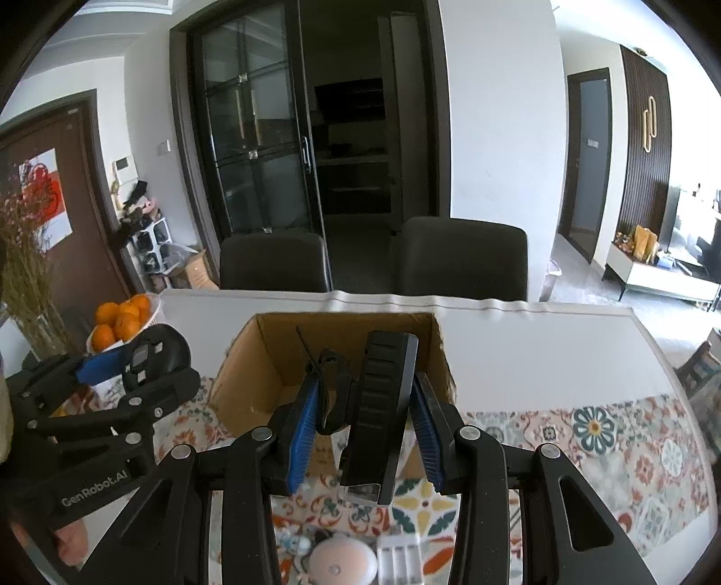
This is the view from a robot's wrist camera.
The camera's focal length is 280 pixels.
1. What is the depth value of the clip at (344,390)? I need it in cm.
10.5
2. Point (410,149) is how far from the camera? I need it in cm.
131.4
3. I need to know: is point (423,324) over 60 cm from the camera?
No
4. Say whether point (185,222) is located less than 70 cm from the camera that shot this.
No
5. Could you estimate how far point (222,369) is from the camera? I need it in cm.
27.1
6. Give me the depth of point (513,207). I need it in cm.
118.6
